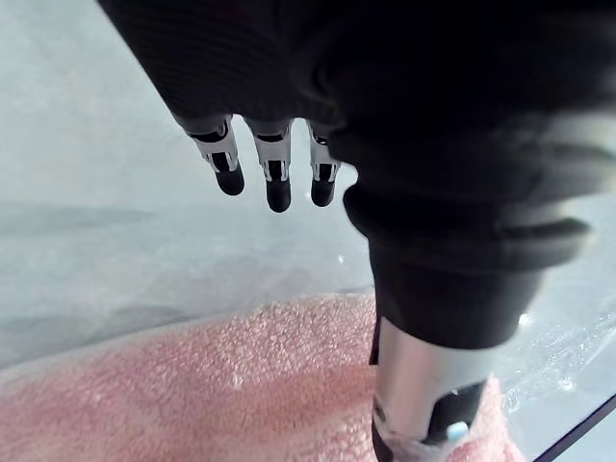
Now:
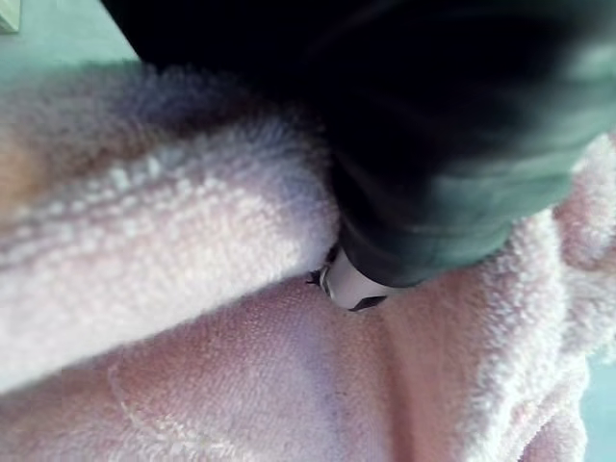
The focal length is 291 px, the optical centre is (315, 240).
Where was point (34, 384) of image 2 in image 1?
out of view
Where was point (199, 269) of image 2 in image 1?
out of view
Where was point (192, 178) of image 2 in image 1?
out of view
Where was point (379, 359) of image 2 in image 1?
out of view
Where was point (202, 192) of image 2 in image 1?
out of view
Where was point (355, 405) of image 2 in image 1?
out of view
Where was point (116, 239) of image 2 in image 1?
out of view
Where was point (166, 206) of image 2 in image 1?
out of view
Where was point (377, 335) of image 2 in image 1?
out of view
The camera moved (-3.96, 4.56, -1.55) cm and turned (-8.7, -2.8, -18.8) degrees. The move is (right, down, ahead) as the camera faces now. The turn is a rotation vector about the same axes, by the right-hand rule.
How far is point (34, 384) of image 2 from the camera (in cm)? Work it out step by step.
In image 1: out of view, so can't triangulate
Depth by eye ≈ 8.3 cm
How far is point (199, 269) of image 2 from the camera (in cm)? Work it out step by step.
In image 1: out of view, so can't triangulate
Depth by eye ≈ 6.9 cm
